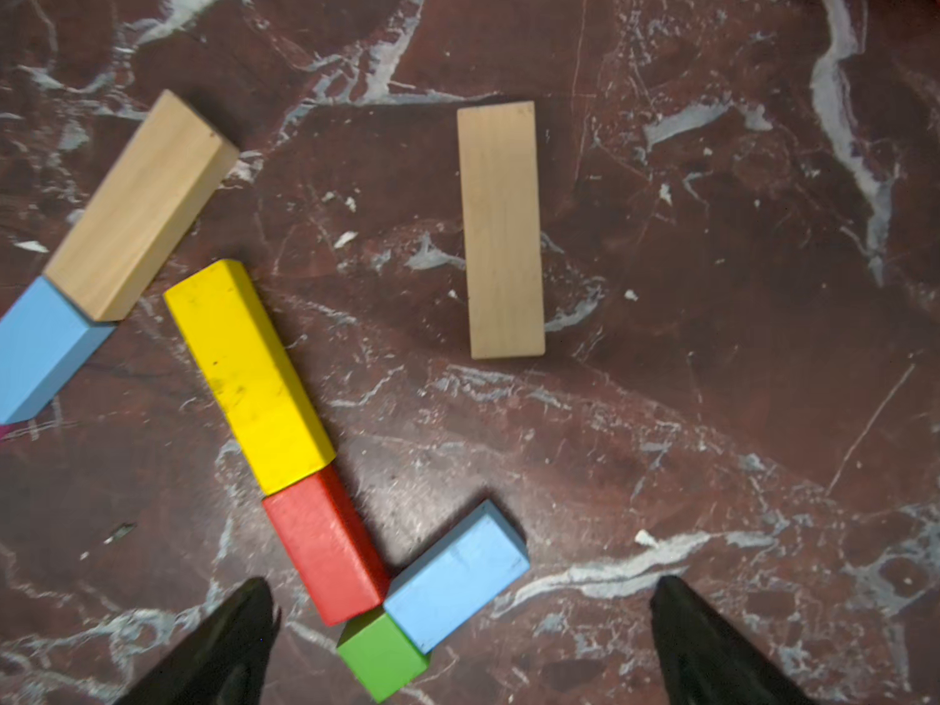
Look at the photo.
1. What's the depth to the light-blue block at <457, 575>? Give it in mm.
180 mm
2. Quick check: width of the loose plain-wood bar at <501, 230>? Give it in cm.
3.0 cm
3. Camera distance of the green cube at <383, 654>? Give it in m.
0.185 m
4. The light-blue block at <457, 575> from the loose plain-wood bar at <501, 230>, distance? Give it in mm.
135 mm
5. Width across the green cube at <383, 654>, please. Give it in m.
0.036 m
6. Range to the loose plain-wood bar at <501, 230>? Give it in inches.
6.5 in
